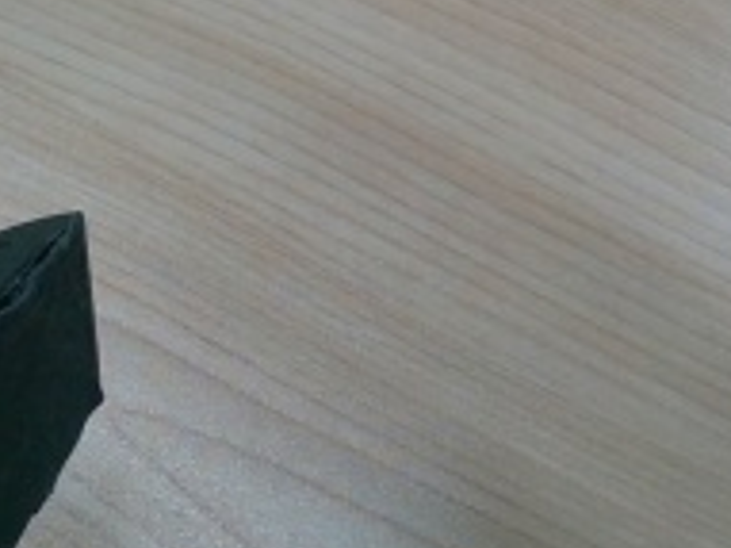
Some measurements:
### What's the depth of the surface at (101, 438) in this frame? Use a full sentence.
The surface at (101, 438) sits 12.8 centimetres from the camera.

### Distance of the surface at (109, 70) from the lens? Use a full sentence.
The depth of the surface at (109, 70) is 16.2 centimetres.

### Quick one: the surface at (487, 128) or the surface at (706, 55), which is farther out from the camera? Use a full sentence.
Looking at the surface at (706, 55) and the surface at (487, 128), the one further back is the surface at (706, 55).

